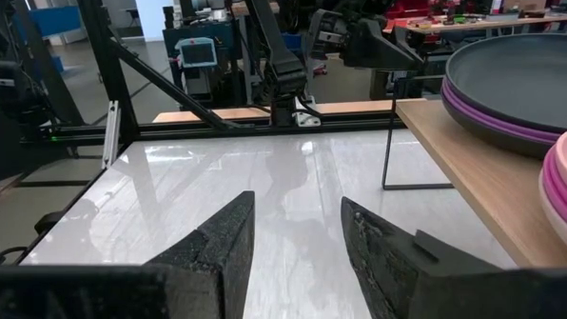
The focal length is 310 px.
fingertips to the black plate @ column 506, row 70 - 0.38 m.
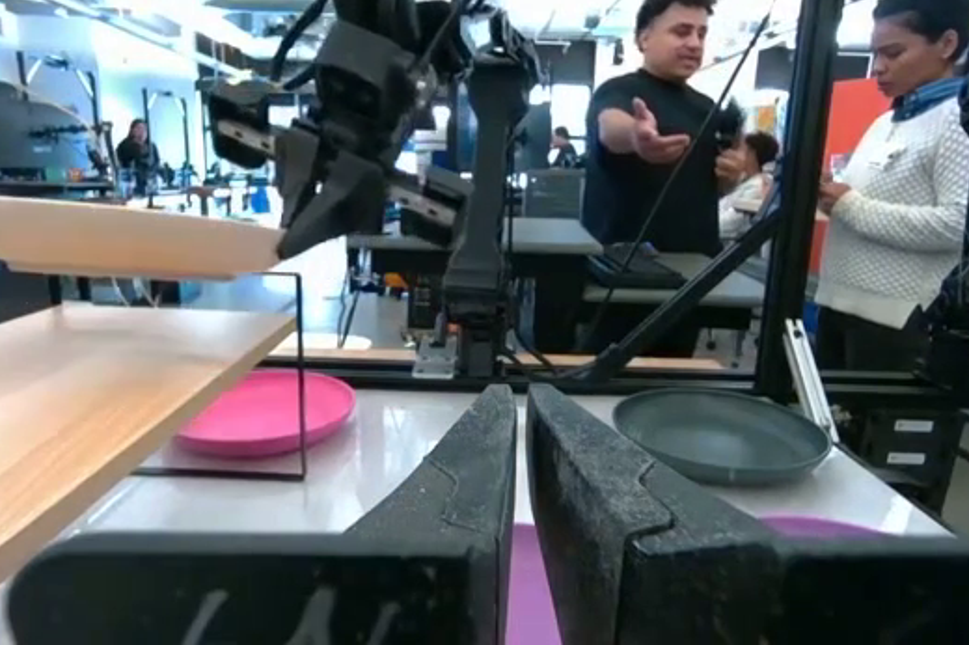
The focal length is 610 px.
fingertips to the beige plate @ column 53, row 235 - 0.32 m.
